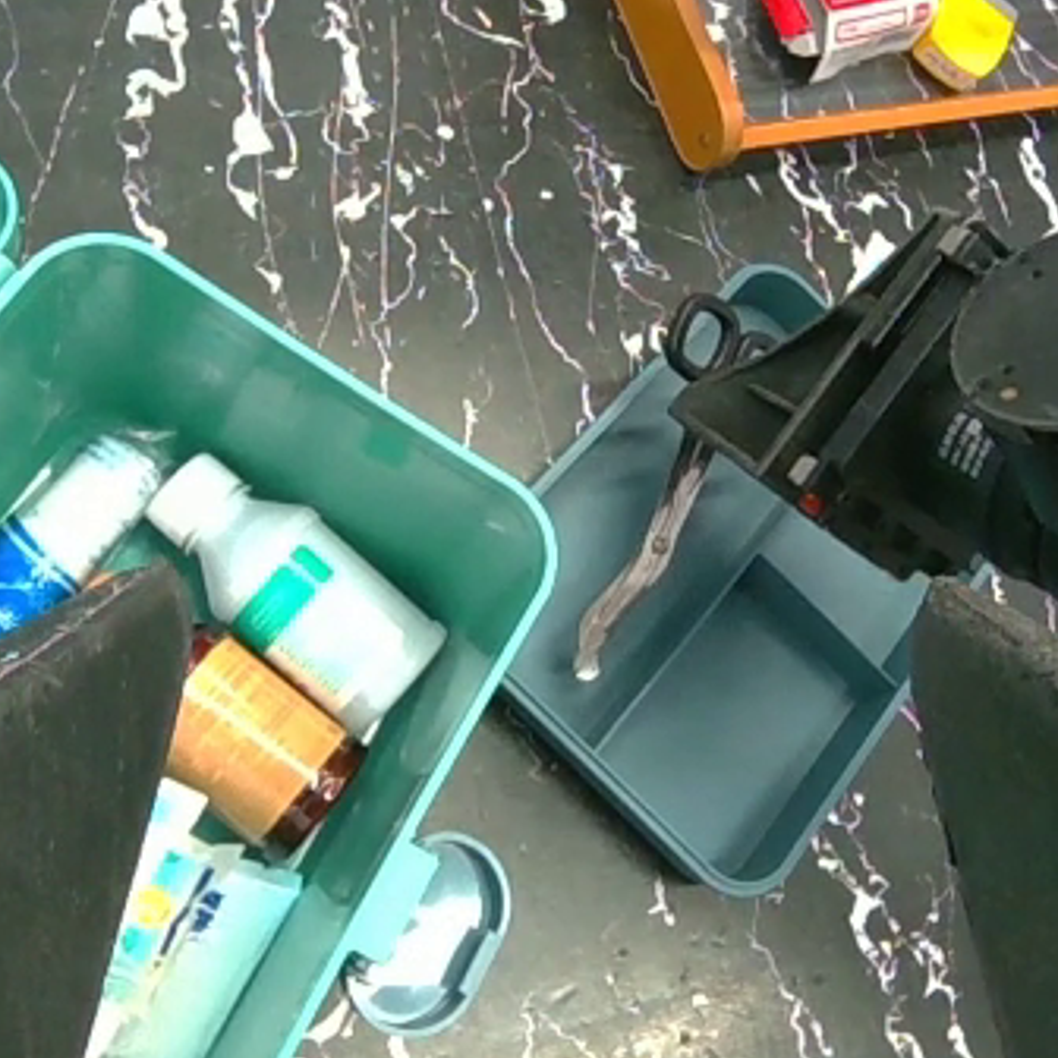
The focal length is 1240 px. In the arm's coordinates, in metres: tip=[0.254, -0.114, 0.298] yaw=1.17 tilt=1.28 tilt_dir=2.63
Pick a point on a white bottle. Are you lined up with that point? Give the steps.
White bottle: pixel (310, 606)
Spot straight below the gripper: (259, 793)
Gap right in the picture ≈ 0.010 m
Gap up in the picture ≈ 0.056 m
Picture right, in the arm's axes = (cos(yaw), sin(yaw)) = (cos(1.17), sin(1.17)) = (0.390, 0.921)
Picture up, in the arm's axes = (-sin(yaw), cos(yaw)) = (-0.921, 0.390)
Move = gap right · picture right + gap up · picture up = 0.010 · (0.390, 0.921) + 0.056 · (-0.921, 0.390) = (-0.048, 0.031) m
Goal = tip + move = (0.254, -0.114) + (-0.048, 0.031) = (0.206, -0.083) m
Distance to move = √((-0.048)² + 0.031²) = 0.057 m
Lined up (within 0.02 m)? 0.057 ≥ 0.02, so no
